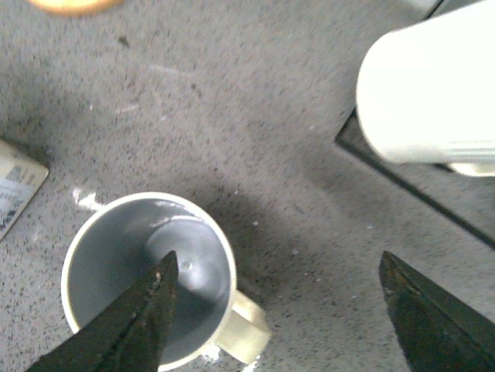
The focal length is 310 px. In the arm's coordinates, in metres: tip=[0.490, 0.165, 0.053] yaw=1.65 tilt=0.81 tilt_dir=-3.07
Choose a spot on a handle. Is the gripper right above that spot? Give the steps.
Handle: pixel (244, 336)
Where the gripper would land: (254, 271)
Offset right in the picture: about -0.008 m
Offset up in the picture: about -0.033 m
Picture right, in the arm's axes = (cos(yaw), sin(yaw)) = (cos(1.65), sin(1.65)) = (-0.079, 0.997)
Picture up, in the arm's axes = (-sin(yaw), cos(yaw)) = (-0.997, -0.079)
Move = offset right * picture right + offset up * picture up = -0.008 * (-0.079, 0.997) + (-0.033) * (-0.997, -0.079) = (0.034, -0.005) m
Target = tip + move = (0.490, 0.165) + (0.034, -0.005) = (0.524, 0.160) m
Distance to move = sqrt(0.034^2 + (-0.005)^2) = 0.034 m
Lined up (within 0.02 m)? 0.034 >= 0.02, so no
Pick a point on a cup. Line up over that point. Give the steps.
Cup: pixel (116, 260)
Where the gripper would land: (254, 271)
Offset right in the picture: about -0.081 m
Offset up in the picture: about 0.003 m
Picture right, in the arm's axes = (cos(yaw), sin(yaw)) = (cos(1.65), sin(1.65)) = (-0.079, 0.997)
Picture up, in the arm's axes = (-sin(yaw), cos(yaw)) = (-0.997, -0.079)
Move = offset right * picture right + offset up * picture up = -0.081 * (-0.079, 0.997) + 0.003 * (-0.997, -0.079) = (0.003, -0.081) m
Target = tip + move = (0.490, 0.165) + (0.003, -0.081) = (0.493, 0.084) m
Distance to move = sqrt(0.003^2 + (-0.081)^2) = 0.081 m
Lined up to begin with (within 0.02 m)? 0.081 >= 0.02, so no
